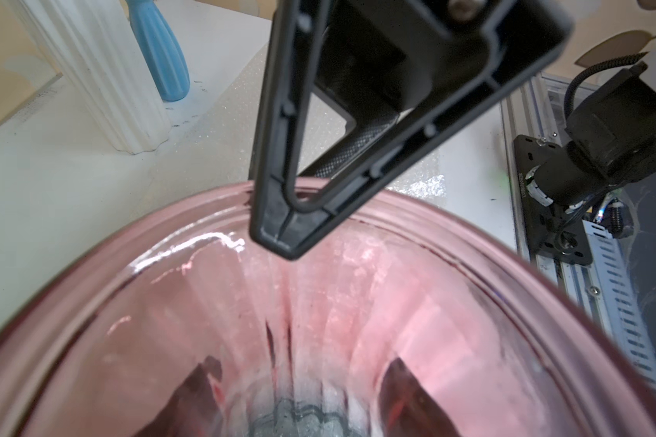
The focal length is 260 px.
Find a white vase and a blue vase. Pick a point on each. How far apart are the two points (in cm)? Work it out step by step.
White vase: at (76, 25), depth ≈ 22.6 cm
Blue vase: at (154, 34), depth ≈ 32.3 cm
Offset in the image plane ≈ 6.0 cm
Depth offset = 32.3 - 22.6 = 9.7 cm
Total distance = √(offset in the image plane² + depth offset²) = √(6.0² + 9.7²) = 11.4 cm
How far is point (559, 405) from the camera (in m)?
0.060
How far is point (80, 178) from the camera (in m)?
0.323
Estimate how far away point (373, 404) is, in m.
0.153
